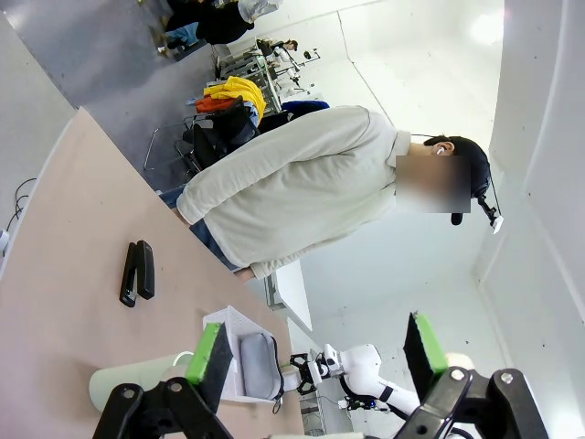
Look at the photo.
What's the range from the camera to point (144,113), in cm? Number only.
221

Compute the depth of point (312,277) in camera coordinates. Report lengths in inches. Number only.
124

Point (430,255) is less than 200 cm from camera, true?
No.

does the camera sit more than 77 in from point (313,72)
Yes.

